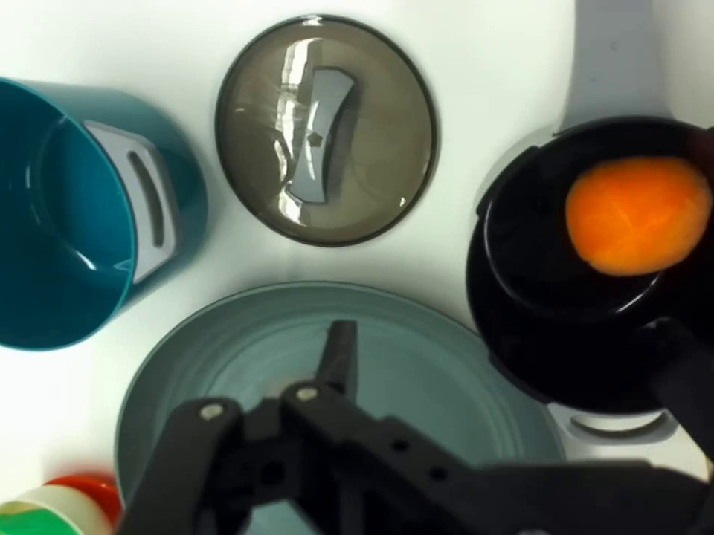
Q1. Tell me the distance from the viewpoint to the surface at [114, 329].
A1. Maybe 33.9 centimetres.

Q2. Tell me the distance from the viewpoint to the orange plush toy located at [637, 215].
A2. Maybe 21.9 centimetres.

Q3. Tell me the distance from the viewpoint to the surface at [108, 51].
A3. Maybe 28.9 centimetres.

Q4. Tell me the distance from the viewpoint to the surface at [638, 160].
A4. Maybe 22.3 centimetres.

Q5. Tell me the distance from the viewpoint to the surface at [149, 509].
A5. Maybe 8.6 centimetres.

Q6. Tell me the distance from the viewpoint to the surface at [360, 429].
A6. Maybe 9.6 centimetres.

